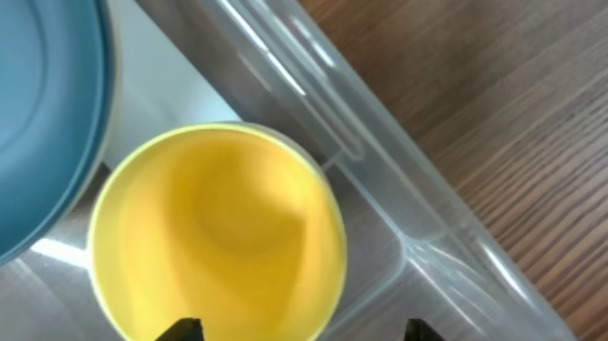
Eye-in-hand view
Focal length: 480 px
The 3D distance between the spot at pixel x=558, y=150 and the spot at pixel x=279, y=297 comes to 189 mm.
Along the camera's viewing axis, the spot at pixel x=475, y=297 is 277 mm out.
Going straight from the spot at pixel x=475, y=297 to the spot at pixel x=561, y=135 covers 103 mm.
